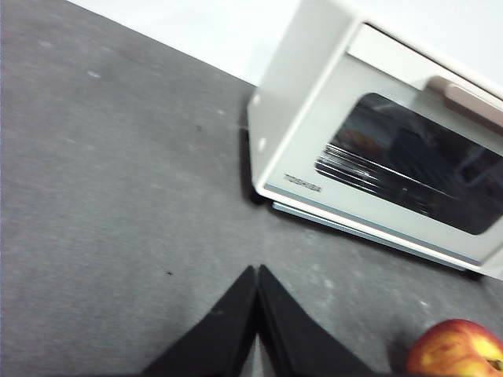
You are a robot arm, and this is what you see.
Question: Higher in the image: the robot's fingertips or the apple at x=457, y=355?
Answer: the robot's fingertips

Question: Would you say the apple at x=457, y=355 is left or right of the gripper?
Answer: right

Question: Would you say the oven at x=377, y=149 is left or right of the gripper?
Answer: right

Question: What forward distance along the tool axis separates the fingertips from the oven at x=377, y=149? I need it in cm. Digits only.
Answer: 21.8

